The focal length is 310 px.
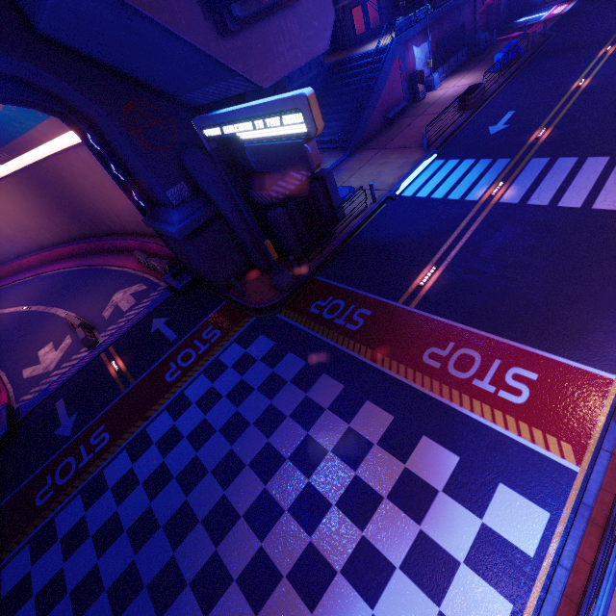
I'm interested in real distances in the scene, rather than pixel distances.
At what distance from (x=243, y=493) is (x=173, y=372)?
6536mm

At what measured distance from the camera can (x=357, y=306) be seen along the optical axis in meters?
12.1

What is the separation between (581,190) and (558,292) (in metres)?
5.80

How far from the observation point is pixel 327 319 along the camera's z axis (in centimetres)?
1220

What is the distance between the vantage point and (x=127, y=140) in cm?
1155

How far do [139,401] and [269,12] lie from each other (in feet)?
45.7

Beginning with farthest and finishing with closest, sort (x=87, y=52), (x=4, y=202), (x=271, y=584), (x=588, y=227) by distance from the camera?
(x=4, y=202), (x=588, y=227), (x=87, y=52), (x=271, y=584)

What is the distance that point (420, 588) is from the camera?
615cm

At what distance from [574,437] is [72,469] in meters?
15.8

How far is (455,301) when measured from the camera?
10.6 metres

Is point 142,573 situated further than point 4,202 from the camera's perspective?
No

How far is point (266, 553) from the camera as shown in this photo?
748 centimetres

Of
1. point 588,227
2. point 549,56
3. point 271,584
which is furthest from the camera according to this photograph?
point 549,56

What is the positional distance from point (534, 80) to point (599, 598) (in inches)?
1089

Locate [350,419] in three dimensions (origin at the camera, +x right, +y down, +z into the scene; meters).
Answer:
(1.26, 3.27, 9.05)

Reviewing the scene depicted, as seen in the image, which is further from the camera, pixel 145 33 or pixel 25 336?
pixel 25 336

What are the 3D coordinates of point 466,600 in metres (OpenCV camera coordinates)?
(3.00, 5.53, 5.83)

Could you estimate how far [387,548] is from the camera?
22.2ft

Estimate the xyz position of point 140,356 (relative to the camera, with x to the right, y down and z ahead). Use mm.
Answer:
(-8129, 2352, 14906)

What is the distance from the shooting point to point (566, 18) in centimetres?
2716

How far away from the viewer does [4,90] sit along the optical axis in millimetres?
10820

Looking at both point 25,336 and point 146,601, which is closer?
point 146,601

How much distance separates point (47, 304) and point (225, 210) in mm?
19954
